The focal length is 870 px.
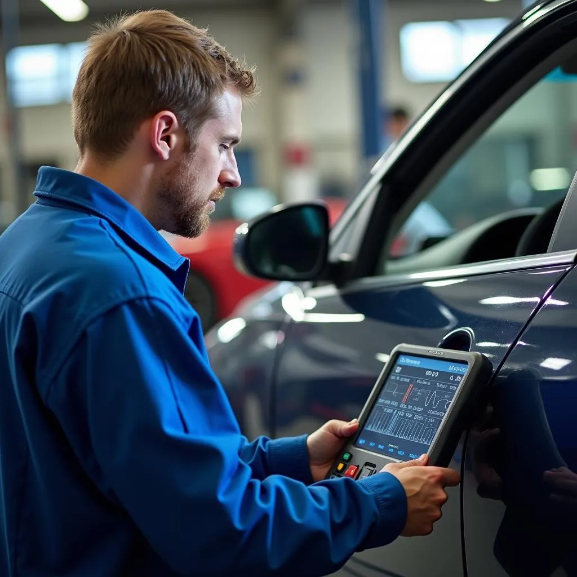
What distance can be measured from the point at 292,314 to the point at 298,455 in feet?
2.40

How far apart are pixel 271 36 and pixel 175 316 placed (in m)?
20.3

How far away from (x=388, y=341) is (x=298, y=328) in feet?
1.70

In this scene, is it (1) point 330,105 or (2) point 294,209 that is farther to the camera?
(1) point 330,105

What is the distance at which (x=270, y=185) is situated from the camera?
21.2 metres

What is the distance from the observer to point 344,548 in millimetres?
1236

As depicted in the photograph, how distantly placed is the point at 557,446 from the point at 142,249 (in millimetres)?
675

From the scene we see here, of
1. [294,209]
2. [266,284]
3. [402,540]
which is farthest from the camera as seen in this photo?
[266,284]

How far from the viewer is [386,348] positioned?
5.76 ft

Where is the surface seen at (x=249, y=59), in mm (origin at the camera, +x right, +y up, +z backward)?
(-888, 5269, -19969)

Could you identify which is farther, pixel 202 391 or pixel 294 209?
pixel 294 209

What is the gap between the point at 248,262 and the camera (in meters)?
2.27

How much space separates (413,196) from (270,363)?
0.59 m

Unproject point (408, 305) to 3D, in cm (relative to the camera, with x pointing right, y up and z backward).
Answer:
(25, -4, -178)

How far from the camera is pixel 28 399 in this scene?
1.22 metres

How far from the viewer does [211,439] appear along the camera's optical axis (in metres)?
1.18

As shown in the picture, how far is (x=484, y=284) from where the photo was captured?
5.15 feet

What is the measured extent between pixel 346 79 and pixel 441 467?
757 inches

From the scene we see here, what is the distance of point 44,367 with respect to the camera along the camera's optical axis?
1187mm

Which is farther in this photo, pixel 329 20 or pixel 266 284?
pixel 329 20

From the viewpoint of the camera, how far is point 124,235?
1.33 meters

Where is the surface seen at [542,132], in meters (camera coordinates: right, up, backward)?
(5.68, 3.49, -19.39)

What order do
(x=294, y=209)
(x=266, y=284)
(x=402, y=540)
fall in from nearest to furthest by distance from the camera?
(x=402, y=540), (x=294, y=209), (x=266, y=284)
